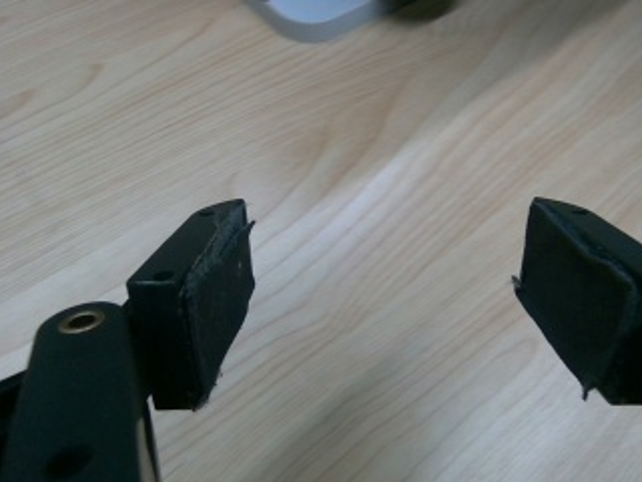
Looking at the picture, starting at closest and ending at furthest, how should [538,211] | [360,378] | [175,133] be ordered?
[538,211]
[360,378]
[175,133]

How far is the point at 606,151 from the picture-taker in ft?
0.677

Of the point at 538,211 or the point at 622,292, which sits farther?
the point at 538,211

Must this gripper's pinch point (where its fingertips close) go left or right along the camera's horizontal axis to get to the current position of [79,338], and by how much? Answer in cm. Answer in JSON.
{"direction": "left", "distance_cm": 5.1}

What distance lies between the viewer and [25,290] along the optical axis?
0.554 feet

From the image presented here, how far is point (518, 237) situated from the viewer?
18.2cm

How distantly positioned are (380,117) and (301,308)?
10.4 centimetres

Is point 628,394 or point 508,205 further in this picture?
point 508,205

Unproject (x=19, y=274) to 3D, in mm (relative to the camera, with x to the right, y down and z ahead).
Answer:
(-112, 12, 172)

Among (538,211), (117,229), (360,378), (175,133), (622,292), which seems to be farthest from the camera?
(175,133)

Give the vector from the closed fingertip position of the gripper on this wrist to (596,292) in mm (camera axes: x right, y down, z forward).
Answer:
(35, 14, -33)

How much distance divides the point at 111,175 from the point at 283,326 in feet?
0.331

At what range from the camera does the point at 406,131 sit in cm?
20.9

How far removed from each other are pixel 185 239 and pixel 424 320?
106 mm

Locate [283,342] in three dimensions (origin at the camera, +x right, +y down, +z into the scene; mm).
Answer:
(-13, 37, 160)

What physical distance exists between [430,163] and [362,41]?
3.48 inches

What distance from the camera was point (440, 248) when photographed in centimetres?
17.9

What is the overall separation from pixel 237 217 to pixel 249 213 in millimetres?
85

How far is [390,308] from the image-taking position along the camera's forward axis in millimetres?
167

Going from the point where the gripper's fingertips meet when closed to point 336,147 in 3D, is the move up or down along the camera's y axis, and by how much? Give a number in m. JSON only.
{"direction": "up", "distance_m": 0.039}

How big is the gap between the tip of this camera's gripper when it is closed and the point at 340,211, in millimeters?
81

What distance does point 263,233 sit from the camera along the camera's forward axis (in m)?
0.181

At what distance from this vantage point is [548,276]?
0.295 feet

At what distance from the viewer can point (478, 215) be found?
0.614ft

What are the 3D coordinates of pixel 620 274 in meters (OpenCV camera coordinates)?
(0.051, 0.006, 0.069)

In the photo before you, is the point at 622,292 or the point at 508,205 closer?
the point at 622,292

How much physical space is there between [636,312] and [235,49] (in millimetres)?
223
